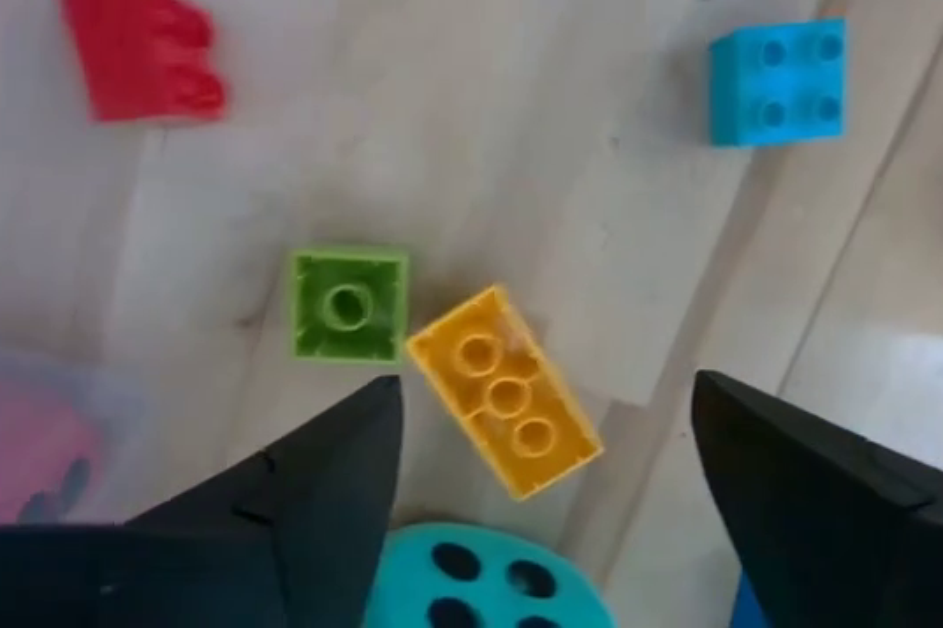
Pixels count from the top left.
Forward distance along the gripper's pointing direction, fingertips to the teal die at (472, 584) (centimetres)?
3 centimetres.
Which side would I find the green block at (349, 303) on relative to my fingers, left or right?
Left.
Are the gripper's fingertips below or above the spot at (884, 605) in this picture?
The gripper's fingertips appear above the spot at (884, 605) in the picture.
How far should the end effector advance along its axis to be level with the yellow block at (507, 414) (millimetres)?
52 millimetres.
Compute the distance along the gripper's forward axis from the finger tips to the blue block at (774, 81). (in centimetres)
7 centimetres.
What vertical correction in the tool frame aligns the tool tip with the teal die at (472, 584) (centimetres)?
The gripper's vertical error to the teal die at (472, 584), expressed in its own frame, is 8 centimetres down.
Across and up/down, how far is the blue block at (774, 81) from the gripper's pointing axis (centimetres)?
It's 6 centimetres right and 6 centimetres up in the gripper's frame.
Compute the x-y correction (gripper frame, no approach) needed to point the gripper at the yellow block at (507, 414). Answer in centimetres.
1 centimetre left, 3 centimetres down.
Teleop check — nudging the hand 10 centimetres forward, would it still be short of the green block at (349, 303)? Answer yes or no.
No.
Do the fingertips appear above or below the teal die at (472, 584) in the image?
In the image, the fingertips are above the teal die at (472, 584).
